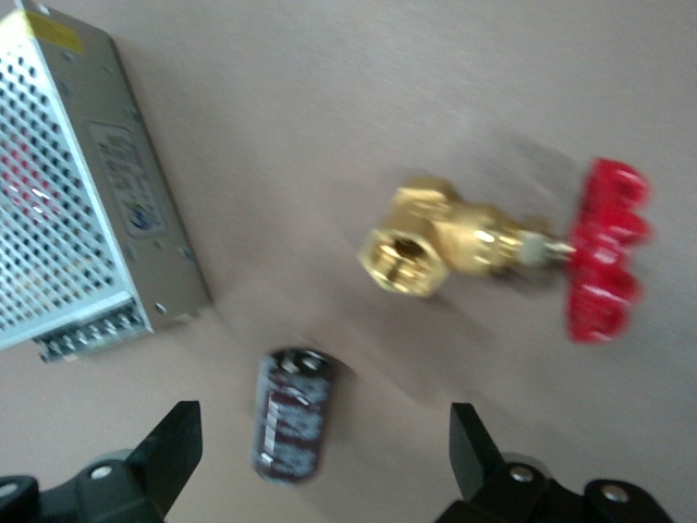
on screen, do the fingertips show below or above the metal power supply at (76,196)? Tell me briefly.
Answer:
In the photo, the fingertips are below the metal power supply at (76,196).
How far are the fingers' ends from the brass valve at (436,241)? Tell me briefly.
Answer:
Estimated at 8.7cm.
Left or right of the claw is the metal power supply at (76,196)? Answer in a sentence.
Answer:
I'm going with left.
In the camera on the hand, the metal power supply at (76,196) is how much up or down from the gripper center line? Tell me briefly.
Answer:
Target offset 8.9cm up.
